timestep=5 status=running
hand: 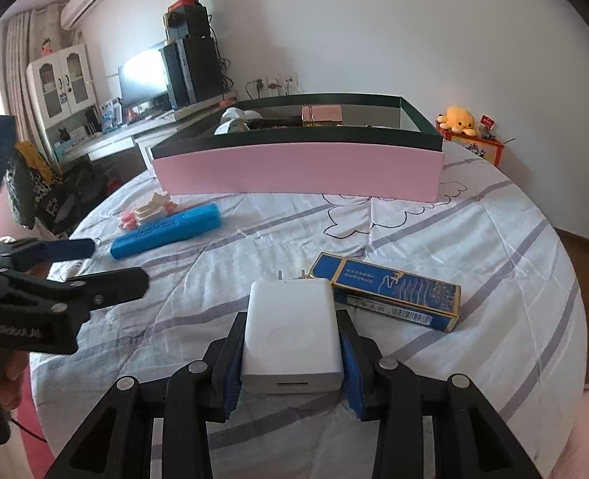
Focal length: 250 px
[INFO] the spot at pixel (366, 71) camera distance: 100.4cm
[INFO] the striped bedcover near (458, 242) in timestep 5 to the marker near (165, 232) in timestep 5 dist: 21.3cm
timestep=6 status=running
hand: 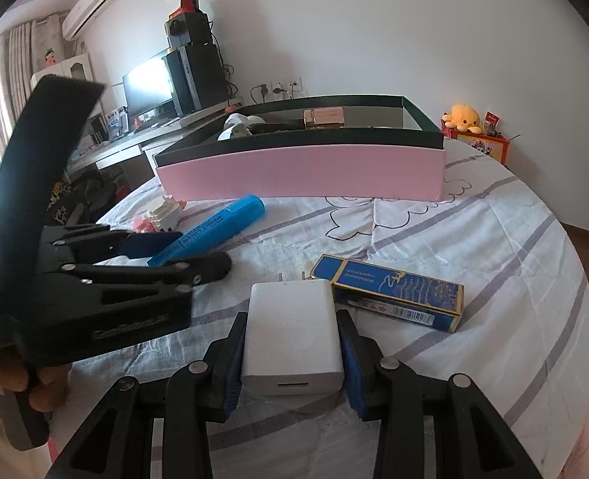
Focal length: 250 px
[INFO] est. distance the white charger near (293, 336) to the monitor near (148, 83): 174.5cm
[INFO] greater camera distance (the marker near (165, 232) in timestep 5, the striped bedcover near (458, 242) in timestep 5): the marker
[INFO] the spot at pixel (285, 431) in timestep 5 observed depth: 7.7cm
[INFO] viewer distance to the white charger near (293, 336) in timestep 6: 9.3cm
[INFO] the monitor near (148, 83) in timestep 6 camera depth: 116.2cm
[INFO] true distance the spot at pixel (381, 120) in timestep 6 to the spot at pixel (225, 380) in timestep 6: 40.2cm
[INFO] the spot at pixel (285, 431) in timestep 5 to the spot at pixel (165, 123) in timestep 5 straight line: 112.7cm
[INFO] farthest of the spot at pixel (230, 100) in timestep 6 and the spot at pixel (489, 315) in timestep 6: the spot at pixel (230, 100) in timestep 6
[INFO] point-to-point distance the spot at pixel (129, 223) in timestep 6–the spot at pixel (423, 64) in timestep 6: 132.7cm
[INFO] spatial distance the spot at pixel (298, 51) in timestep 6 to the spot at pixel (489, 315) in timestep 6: 137.1cm
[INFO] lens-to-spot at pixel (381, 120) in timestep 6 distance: 35.3cm
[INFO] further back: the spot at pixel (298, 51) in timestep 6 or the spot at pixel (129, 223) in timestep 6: the spot at pixel (298, 51) in timestep 6
